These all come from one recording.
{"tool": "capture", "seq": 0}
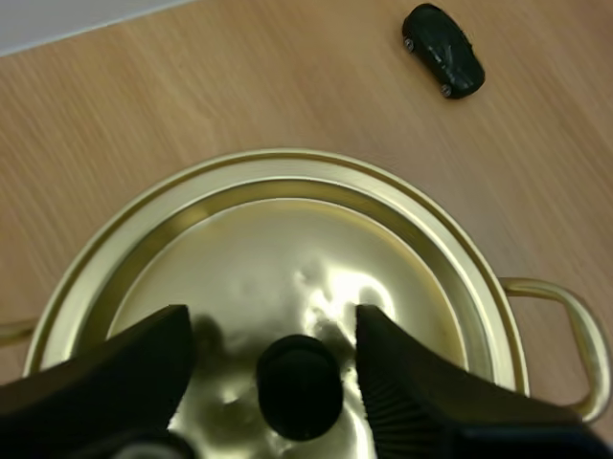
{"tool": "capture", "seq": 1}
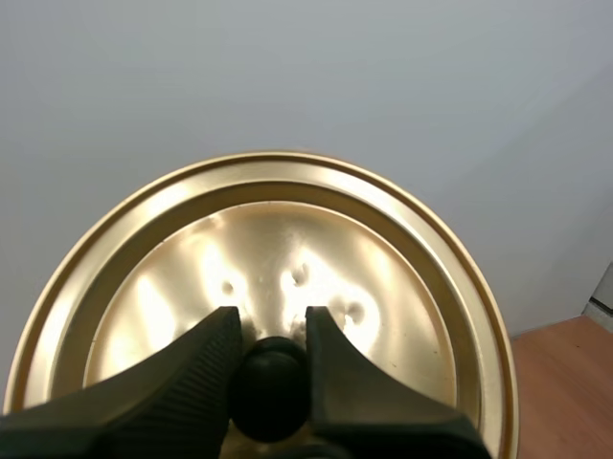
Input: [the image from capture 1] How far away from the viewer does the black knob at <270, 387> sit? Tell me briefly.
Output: About 11.2cm.
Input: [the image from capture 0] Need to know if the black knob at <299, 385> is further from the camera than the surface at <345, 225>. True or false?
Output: false
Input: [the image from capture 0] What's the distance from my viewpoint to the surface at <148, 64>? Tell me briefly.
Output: Looks like 22.8cm.
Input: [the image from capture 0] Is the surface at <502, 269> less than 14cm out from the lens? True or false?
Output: false
